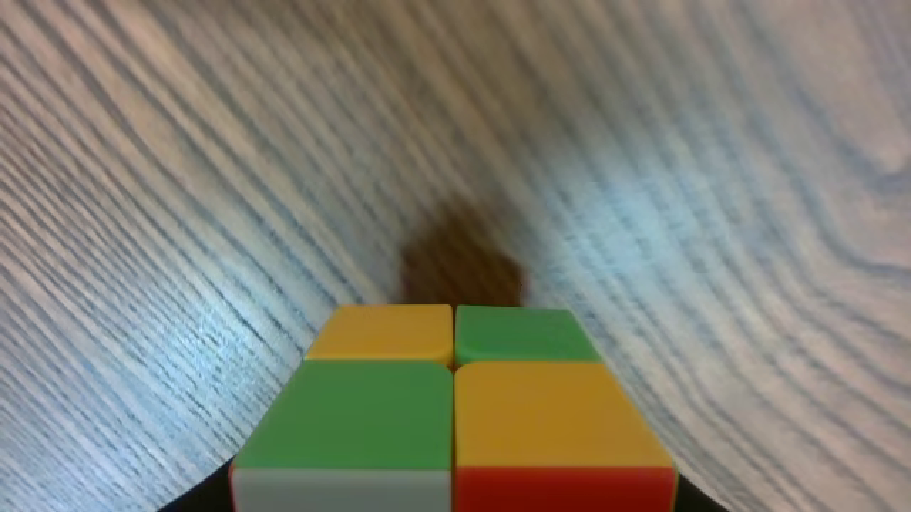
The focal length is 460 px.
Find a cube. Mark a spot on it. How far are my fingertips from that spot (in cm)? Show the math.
Where the fingertips would meet: at (452, 421), depth ≈ 9.5 cm
Cube: at (346, 452), depth ≈ 5.3 cm
Ahead = object depth - fingertip depth = 5.3 - 9.5 = -4.2 cm
Right of the fingertips ≈ -1.2 cm
Down from the fingertips ≈ -1.1 cm
Total distance = √(ahead² + right² + down²) = √((-4.2)² + (-1.2)² + (-1.1)²) = 4.5 cm
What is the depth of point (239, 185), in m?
0.111
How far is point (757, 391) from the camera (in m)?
0.124
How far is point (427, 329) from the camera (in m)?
0.083
